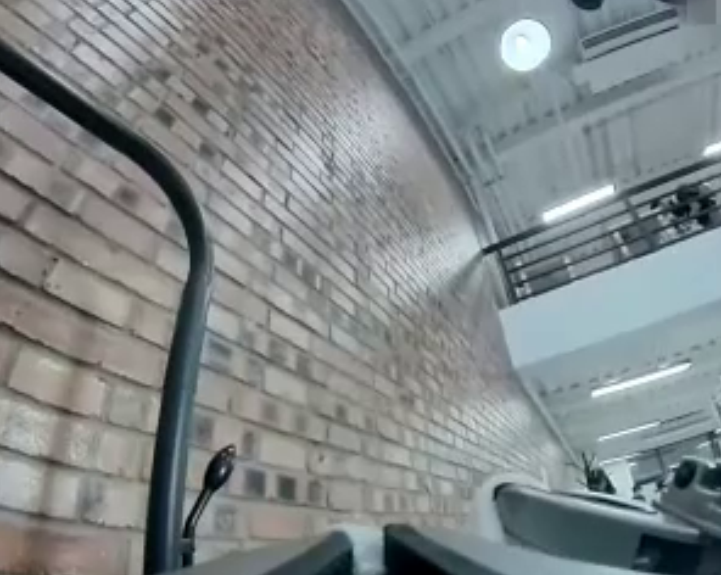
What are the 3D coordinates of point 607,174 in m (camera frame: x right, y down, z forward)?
(4.061, -1.987, 5.420)

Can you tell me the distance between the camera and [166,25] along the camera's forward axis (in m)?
0.774

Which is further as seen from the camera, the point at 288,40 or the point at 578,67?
the point at 578,67

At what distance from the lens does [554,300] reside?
324.3 cm

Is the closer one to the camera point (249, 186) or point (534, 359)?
point (249, 186)

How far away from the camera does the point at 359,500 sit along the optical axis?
2.288 feet

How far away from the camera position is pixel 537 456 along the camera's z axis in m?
2.864

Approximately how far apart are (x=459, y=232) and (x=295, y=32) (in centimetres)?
200.5

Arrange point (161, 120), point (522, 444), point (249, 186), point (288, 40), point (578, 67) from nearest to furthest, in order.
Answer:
point (161, 120) → point (249, 186) → point (288, 40) → point (522, 444) → point (578, 67)

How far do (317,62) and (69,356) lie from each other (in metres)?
1.754

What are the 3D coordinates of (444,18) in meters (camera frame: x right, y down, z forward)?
(0.953, -3.166, 3.844)

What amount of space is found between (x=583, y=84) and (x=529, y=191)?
188.5 centimetres

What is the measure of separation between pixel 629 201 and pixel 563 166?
2.111 m

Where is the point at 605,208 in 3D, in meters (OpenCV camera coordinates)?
(2.642, -0.927, 3.589)

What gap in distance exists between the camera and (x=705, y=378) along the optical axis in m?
4.439

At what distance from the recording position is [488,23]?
12.681ft

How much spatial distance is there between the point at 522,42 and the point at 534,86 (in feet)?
5.073

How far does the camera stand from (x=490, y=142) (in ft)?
16.768

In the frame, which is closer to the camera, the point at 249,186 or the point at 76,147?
the point at 76,147

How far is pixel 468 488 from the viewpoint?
1.237m

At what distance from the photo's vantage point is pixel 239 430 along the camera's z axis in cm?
53.1

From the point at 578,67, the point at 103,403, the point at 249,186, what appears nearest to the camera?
the point at 103,403

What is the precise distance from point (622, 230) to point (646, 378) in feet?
6.224
